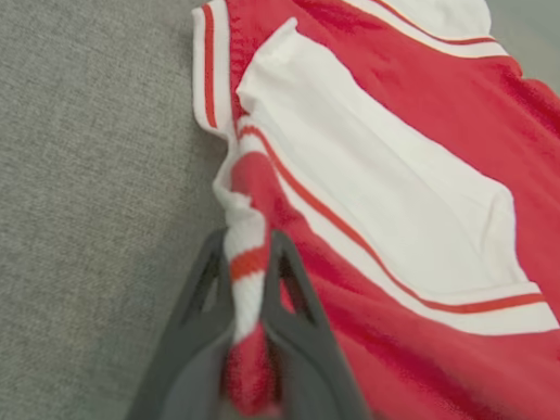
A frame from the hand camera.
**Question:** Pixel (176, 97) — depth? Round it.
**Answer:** 18 cm

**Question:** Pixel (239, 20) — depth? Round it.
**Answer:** 22 cm

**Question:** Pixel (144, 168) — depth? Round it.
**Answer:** 16 cm

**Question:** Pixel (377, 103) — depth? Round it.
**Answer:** 23 cm

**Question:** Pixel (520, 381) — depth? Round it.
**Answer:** 18 cm

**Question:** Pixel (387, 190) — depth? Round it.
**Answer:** 20 cm

